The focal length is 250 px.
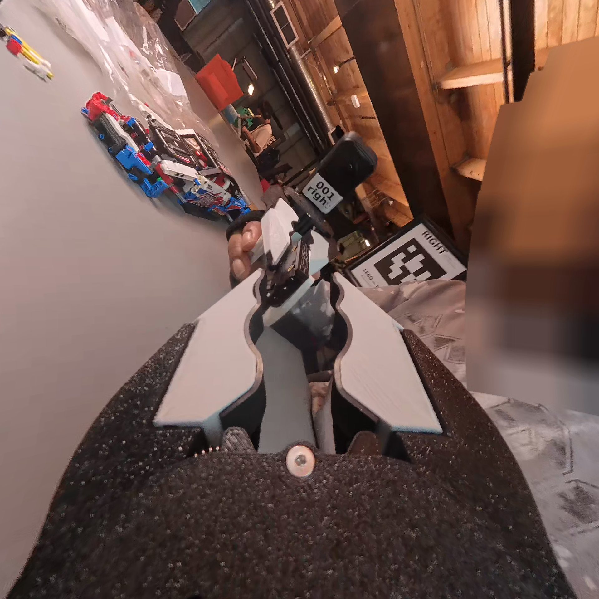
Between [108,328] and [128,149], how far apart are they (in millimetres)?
203

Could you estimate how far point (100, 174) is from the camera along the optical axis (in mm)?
230

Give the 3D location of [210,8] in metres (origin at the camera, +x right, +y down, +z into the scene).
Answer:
(-1.553, -5.071, 4.381)

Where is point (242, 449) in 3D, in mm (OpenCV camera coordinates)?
(-13, 34, 57)

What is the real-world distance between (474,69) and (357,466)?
4.298 m

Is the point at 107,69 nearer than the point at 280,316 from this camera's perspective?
No

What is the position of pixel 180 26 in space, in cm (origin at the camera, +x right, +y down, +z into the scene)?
(-165.1, -378.3, 347.7)

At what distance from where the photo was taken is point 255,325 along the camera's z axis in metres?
0.102

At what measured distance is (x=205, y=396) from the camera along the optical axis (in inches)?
2.70

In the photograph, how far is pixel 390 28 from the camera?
3.003m

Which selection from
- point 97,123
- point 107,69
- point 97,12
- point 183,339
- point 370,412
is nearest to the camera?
point 370,412

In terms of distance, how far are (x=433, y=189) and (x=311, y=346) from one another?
15.558 feet

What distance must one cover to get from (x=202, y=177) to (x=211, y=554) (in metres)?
0.380

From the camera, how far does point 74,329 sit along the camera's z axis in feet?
0.446

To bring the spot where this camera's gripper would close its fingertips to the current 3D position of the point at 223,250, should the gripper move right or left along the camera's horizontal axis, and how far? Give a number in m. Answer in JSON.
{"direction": "left", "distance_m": 0.118}

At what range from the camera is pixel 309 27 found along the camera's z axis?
4.963 meters

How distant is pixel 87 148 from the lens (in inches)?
9.31

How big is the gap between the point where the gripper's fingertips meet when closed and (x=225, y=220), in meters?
0.389

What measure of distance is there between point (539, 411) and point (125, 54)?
676mm

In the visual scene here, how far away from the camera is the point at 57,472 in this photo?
10.0 cm

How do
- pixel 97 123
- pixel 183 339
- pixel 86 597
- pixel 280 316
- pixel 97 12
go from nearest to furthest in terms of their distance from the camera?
1. pixel 86 597
2. pixel 183 339
3. pixel 280 316
4. pixel 97 123
5. pixel 97 12

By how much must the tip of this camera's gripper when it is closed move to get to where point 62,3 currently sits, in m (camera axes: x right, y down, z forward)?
(-0.289, -0.347, 0.154)

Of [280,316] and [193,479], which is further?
[280,316]

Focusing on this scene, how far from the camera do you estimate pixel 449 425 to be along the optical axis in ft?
0.205

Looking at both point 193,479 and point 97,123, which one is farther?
point 97,123

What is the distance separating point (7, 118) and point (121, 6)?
1.362ft

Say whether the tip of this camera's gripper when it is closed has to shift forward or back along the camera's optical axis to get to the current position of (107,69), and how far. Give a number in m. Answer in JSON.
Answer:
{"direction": "forward", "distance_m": 0.182}
